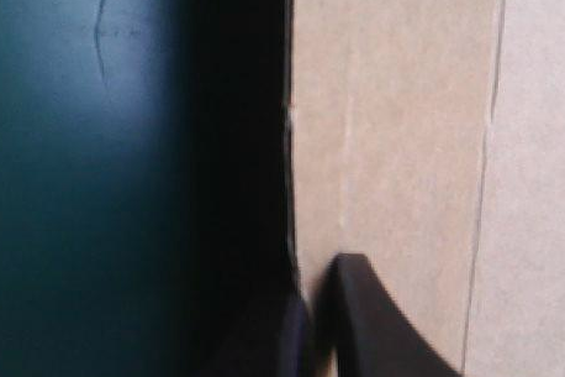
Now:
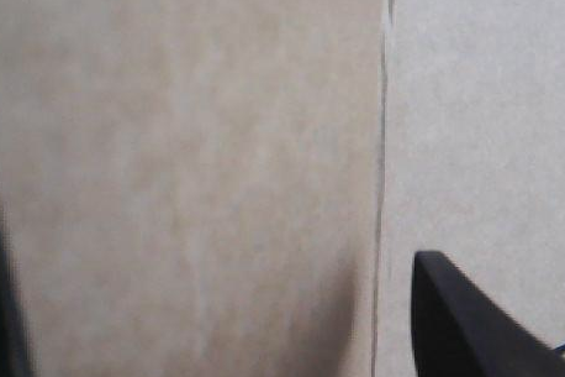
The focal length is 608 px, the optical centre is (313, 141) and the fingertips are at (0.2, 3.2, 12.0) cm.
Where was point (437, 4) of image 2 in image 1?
[524, 110]
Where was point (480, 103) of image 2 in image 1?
[552, 184]
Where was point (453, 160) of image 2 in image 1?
[530, 226]
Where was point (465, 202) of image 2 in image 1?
[538, 261]
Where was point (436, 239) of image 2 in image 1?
[514, 288]
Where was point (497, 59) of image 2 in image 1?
out of view
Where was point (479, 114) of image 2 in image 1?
[551, 193]
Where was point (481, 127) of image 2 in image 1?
[552, 203]
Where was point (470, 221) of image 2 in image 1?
[541, 278]
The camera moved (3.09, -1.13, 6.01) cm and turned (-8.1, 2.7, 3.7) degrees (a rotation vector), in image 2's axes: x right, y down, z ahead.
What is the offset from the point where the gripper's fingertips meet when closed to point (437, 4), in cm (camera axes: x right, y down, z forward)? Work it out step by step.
Same point in image 1: (524, 110)
Lens distortion: small
With the camera's turn undone = (524, 110) rotated by (8.1, -2.7, -3.7) degrees = (491, 11)
Parallax in x = 491 - 437 = 54 px
Pixels from centre = 491 - 313 = 178 px
Depth = (focal length * move right - pixels from centre * move ahead) / parallax = (608 * 3.09 - 178 * 6.01) / 54 = (1878.72 - 1069.78) / 54 = 808.94 / 54 = 15.0 cm
Right of the camera = (x - centre x) * depth / focal length = (437 - 313) * 15.0 / 608 = 3.1 cm
Down from the camera = (y - centre y) * depth / focal length = (4 - 141) * 15.0 / 608 = -3.4 cm
From the fingertips = (right, down, depth) - fingertips = (3.1, -3.4, 15.0) - (0.2, 3.2, 12.0) = (2.9, -6.6, 3.0) cm
Would closing now pinch that exact spot? no
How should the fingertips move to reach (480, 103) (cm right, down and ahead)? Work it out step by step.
Same point in image 1: (552, 184)
Lens distortion: small
With the camera's turn undone = (552, 184) rotated by (8.1, -2.7, -3.7) degrees = (519, 84)
Parallax in x = 519 - 480 = 39 px
Pixels from centre = 519 - 313 = 206 px
Depth = (focal length * move right - pixels from centre * move ahead) / parallax = (608 * 3.09 - 206 * 6.01) / 39 = (1878.72 - 1238.06) / 39 = 640.66 / 39 = 16.4 cm
Right of the camera = (x - centre x) * depth / focal length = (480 - 313) * 16.4 / 608 = 4.5 cm
Down from the camera = (y - centre y) * depth / focal length = (103 - 141) * 16.4 / 608 = -1.0 cm
From the fingertips = (right, down, depth) - fingertips = (4.5, -1.0, 16.4) - (0.2, 3.2, 12.0) = (4.3, -4.2, 4.4) cm
Would closing now pinch that exact spot? no
